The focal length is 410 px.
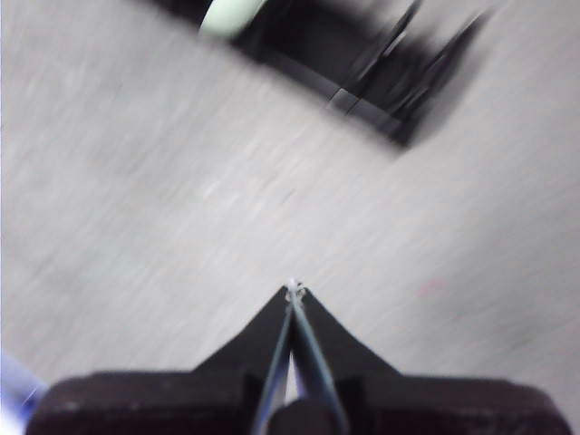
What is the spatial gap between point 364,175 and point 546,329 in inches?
8.39

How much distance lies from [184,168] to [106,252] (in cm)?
10.6

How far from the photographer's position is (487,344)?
35.8 cm

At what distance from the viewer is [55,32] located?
0.451 metres

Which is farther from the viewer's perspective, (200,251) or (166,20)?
(166,20)

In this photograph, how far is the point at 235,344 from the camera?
0.296 ft

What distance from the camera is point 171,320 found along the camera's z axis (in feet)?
1.172

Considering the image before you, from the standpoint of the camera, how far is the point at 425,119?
0.429 meters

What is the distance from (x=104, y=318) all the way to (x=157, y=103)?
0.219 m

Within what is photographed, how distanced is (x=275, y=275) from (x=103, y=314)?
5.98 inches

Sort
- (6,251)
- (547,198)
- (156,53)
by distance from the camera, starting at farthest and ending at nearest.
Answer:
(156,53), (547,198), (6,251)

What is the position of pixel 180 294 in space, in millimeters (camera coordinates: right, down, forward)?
(-104, 70, 365)

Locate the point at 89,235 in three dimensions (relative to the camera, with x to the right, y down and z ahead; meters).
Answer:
(-0.192, 0.018, 0.380)

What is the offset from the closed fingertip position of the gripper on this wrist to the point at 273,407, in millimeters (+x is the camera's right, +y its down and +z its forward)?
(-5, 17, -41)

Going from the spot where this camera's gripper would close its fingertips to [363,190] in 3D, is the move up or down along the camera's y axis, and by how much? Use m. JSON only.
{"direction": "up", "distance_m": 0.051}

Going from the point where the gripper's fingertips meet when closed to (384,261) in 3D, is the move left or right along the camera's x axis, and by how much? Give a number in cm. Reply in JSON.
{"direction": "right", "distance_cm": 8.1}

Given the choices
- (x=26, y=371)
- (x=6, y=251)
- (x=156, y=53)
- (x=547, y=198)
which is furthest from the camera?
(x=156, y=53)

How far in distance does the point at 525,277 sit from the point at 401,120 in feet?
0.609

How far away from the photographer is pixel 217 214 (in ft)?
1.281

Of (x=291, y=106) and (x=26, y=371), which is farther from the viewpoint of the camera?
(x=291, y=106)

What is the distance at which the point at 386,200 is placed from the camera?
15.71 inches

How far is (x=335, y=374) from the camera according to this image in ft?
0.259

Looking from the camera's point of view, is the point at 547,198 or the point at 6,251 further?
the point at 547,198

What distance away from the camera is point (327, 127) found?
42.4cm

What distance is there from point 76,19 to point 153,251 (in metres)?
0.288

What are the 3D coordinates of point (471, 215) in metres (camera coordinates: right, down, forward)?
(0.168, -0.001, 0.396)

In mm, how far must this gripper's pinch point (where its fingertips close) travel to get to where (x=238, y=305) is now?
241
